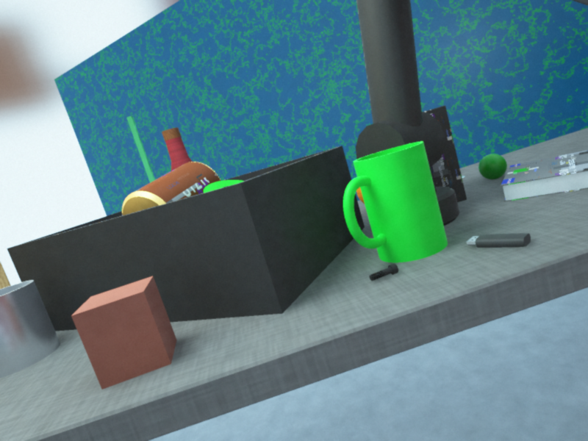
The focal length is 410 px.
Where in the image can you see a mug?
[397,204]

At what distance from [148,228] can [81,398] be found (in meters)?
0.16

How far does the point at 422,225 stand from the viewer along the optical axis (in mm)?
383

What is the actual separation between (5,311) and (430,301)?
41.0 cm

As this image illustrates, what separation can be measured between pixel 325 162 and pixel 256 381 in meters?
0.29

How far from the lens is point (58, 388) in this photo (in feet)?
1.12

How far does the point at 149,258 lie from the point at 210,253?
0.08m

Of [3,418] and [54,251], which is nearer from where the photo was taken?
[3,418]

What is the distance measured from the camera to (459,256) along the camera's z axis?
36.4 cm

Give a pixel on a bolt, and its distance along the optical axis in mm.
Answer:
[384,273], 365 mm

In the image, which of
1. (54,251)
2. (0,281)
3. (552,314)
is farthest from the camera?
(552,314)

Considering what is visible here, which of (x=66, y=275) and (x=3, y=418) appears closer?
(x=3, y=418)

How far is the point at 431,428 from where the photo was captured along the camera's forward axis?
3.574 feet

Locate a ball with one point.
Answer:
[492,166]

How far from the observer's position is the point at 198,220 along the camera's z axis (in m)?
0.37

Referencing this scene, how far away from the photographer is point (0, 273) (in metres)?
0.75

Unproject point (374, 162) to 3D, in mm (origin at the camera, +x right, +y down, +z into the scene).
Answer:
(75, -55, 378)

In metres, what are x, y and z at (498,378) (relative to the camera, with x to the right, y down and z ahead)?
(0.606, 0.469, 1.200)

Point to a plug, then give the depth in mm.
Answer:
[500,240], 352 mm

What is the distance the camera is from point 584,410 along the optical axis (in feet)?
3.28

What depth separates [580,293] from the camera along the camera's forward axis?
4.969 feet
